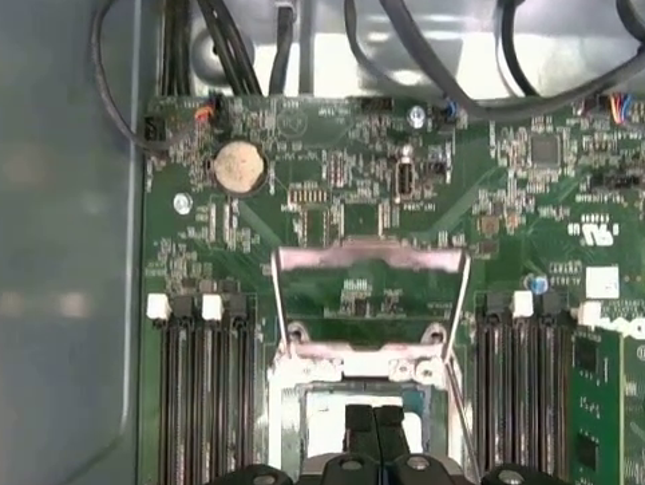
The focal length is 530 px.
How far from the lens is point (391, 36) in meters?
0.226

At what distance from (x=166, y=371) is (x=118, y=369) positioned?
0.058ft

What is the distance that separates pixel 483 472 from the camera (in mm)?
204

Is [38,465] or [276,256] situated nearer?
[38,465]

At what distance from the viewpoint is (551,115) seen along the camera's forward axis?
8.23 inches

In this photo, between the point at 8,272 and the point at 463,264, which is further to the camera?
the point at 463,264

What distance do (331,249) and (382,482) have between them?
0.103 meters

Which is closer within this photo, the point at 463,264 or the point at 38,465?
the point at 38,465

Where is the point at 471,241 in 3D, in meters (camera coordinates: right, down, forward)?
(0.060, 0.000, 0.210)

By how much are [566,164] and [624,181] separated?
23mm

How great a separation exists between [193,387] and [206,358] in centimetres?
1.3

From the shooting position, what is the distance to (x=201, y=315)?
0.205 meters

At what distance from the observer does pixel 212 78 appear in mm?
232

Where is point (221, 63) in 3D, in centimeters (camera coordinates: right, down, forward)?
(-4.4, -7.7, 22.8)

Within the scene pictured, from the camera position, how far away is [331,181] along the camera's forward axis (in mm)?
214

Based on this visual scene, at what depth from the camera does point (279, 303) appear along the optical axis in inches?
8.02

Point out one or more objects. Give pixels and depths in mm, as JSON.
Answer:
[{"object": "cpu cover", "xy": [372, 259], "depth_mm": 208}]

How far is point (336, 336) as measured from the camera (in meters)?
0.213
